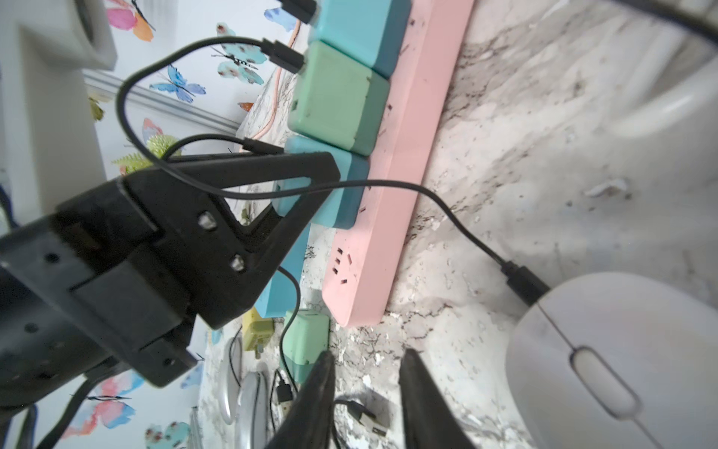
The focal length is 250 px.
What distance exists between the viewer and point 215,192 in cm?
9.2

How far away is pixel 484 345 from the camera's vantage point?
112 millimetres

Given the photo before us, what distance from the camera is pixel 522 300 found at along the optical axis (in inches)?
3.89

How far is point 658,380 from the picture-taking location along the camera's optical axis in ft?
0.20

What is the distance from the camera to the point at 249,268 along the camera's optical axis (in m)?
0.10

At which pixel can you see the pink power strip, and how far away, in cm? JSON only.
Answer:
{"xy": [416, 128], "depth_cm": 13.5}

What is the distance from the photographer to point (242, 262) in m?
0.10

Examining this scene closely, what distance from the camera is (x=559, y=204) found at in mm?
97

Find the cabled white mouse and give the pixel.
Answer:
(629,335)

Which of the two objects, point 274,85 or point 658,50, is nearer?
point 658,50

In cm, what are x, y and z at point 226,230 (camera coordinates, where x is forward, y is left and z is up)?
(9.4, 5.1, -0.3)

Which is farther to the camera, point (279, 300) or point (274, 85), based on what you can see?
point (274, 85)

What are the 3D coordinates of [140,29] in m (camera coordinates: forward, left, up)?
(0.465, 0.409, 0.334)

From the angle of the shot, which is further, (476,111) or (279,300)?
(279,300)

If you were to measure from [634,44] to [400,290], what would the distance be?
0.450ft

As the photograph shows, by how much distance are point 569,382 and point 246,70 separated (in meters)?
0.66

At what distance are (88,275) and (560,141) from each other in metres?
0.16

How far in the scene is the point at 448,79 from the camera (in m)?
0.14

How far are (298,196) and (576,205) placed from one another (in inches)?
4.47
